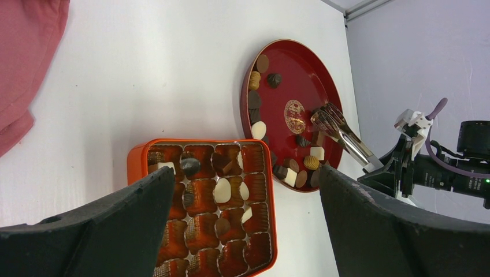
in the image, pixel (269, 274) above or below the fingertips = below
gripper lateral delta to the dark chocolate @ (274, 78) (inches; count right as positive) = 2.0
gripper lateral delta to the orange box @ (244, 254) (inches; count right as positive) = -0.2
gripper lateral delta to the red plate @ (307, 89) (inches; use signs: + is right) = 5.2
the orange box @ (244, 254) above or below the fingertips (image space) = below
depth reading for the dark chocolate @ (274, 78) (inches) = 18.2
